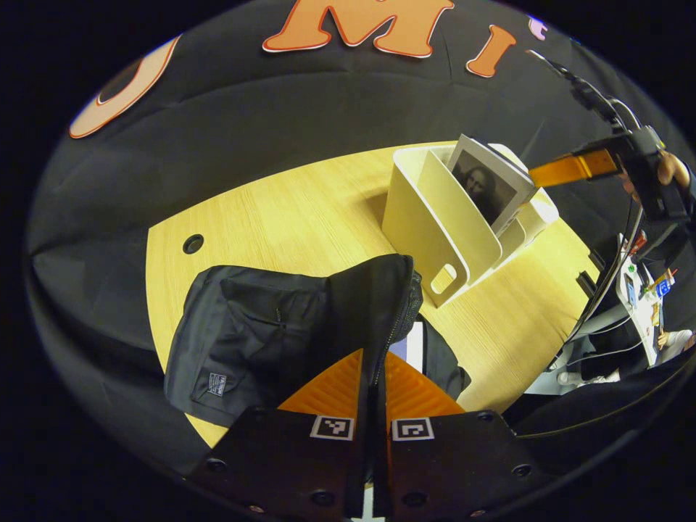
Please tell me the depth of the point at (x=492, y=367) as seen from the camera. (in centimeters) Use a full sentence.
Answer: In this image, the depth of the point at (x=492, y=367) is roughly 30.4cm.
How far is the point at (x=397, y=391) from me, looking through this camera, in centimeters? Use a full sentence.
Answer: In camera coordinates, the point at (x=397, y=391) has a depth of 8.9cm.
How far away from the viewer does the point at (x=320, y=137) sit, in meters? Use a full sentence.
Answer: The distance between the lens and the point at (x=320, y=137) is 0.566m.
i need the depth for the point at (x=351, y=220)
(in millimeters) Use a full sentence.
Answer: In this image, the depth of the point at (x=351, y=220) is roughly 493mm.
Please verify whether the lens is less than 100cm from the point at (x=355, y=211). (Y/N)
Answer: Y
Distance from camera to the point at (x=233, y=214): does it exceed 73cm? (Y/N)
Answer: N
